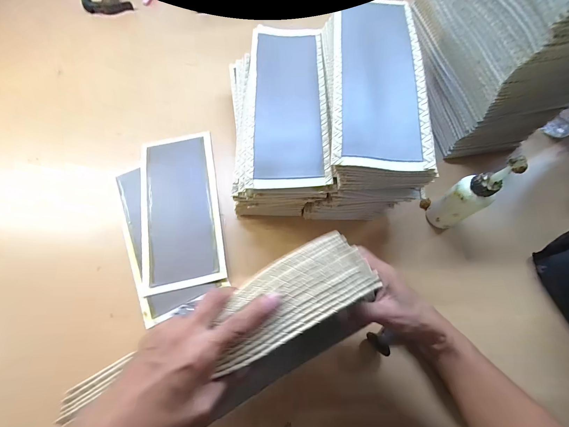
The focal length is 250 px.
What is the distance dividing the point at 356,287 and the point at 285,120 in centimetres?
23.7

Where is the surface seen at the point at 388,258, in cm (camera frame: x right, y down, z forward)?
(16.3, 7.0, 39.7)

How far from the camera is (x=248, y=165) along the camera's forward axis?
32.3cm

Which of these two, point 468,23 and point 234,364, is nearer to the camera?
point 234,364

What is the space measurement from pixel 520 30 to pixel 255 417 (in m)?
0.540

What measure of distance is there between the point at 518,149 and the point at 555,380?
1.191ft

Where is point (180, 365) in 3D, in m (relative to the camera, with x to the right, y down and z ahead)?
(-0.074, 0.107, 0.179)

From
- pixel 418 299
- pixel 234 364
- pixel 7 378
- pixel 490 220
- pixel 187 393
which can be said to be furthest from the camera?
pixel 7 378

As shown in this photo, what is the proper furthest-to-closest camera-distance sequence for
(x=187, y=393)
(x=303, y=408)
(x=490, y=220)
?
1. (x=490, y=220)
2. (x=303, y=408)
3. (x=187, y=393)

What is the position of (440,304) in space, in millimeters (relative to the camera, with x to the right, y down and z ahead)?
(206, 120, 335)

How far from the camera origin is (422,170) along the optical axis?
0.268 meters

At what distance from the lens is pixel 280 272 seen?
23.1 centimetres

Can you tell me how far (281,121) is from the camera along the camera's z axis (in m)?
0.344

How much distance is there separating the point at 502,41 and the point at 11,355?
109.7 cm

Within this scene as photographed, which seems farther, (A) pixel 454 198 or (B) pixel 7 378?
(B) pixel 7 378

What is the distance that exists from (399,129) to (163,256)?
1.251 feet

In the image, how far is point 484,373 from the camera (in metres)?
0.237

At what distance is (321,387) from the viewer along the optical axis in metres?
0.329

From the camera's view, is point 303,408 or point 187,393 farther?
point 303,408

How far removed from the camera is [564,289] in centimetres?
33.6

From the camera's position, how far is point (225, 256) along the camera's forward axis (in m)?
0.395

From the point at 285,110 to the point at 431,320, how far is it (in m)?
0.301

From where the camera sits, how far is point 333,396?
325 millimetres
